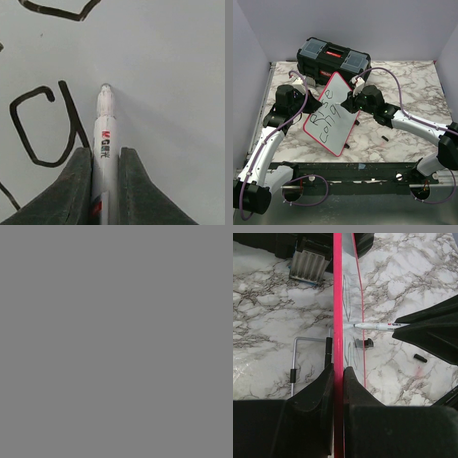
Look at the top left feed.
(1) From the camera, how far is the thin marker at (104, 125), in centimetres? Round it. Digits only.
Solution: 16
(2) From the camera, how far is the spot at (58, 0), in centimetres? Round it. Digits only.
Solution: 17
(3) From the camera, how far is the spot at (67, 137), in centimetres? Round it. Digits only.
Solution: 20
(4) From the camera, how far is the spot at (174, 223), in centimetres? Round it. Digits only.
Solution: 8
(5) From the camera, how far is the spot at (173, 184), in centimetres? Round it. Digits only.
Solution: 23
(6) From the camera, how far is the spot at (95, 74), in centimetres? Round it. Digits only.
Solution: 19
